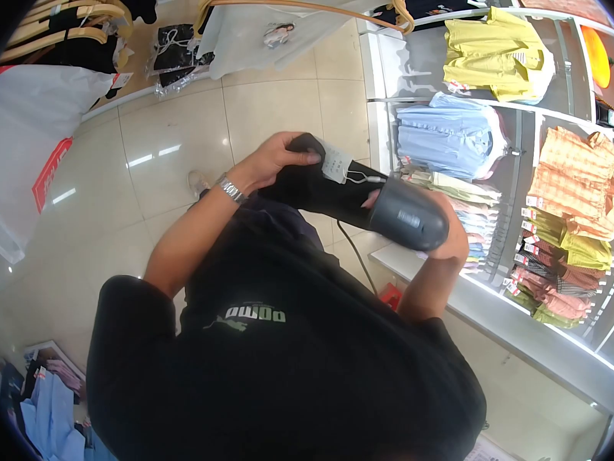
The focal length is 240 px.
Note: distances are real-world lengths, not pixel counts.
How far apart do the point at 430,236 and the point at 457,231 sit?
6.5cm

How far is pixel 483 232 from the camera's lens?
1048 millimetres

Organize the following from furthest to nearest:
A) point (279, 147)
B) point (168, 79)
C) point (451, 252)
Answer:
1. point (168, 79)
2. point (279, 147)
3. point (451, 252)

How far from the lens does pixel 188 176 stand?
1.057 metres

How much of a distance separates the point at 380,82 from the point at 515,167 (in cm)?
96.9

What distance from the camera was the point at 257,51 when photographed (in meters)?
0.481

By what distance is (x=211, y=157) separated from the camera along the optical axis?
108.0 cm

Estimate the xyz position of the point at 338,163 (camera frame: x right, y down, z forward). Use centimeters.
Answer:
(4.4, -9.6, 32.5)

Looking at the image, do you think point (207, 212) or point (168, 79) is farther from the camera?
point (168, 79)

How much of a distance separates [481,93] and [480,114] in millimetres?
224

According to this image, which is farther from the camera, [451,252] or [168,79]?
[168,79]

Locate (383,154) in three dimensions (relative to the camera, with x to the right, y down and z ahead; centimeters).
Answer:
(51.5, -51.5, 147.2)

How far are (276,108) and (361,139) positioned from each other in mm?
619

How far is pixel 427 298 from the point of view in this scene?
35.9cm

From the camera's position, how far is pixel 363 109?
1.385m

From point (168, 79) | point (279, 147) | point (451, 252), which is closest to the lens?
point (451, 252)

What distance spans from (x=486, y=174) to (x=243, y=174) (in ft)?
3.992

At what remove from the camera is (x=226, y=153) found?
3.660ft

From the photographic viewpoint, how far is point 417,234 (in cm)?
23.0

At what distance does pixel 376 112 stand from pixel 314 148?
126.0cm

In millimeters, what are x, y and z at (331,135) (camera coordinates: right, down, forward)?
(145, -579, 1353)

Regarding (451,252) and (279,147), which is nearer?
(451,252)

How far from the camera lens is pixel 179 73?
0.759 m
